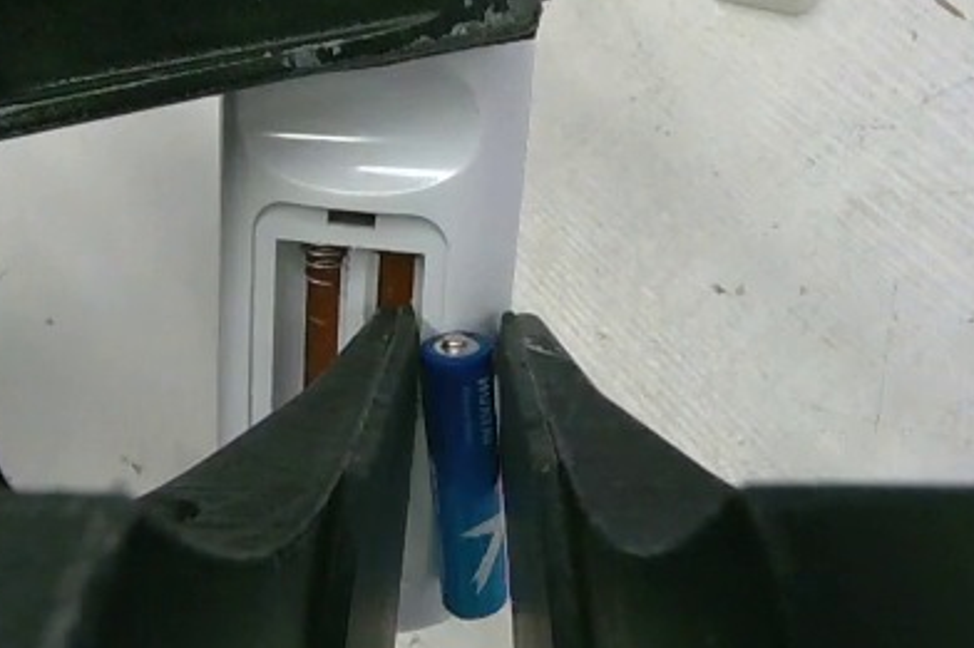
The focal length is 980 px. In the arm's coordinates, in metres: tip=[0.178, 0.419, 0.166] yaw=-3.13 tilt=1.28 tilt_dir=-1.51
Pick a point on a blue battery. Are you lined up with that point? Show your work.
Blue battery: at (460, 363)
Spot straight below the gripper: (455, 335)
Gap right in the picture ~ 0.003 m
Gap up in the picture ~ -0.006 m
Picture right, in the arm's axes = (cos(yaw), sin(yaw)) = (cos(-3.13), sin(-3.13)) = (-1.000, -0.012)
Picture up, in the arm's axes = (-sin(yaw), cos(yaw)) = (0.012, -1.000)
Move = gap right * picture right + gap up * picture up = 0.003 * (-1.000, -0.012) + (-0.006) * (0.012, -1.000) = (-0.003, 0.006) m
Goal = tip + move = (0.178, 0.419) + (-0.003, 0.006) = (0.175, 0.425) m
Length of the move = sqrt((-0.003)**2 + 0.006**2) = 0.007 m
Lined up (within 0.02 m)? 0.007 < 0.02, so yes
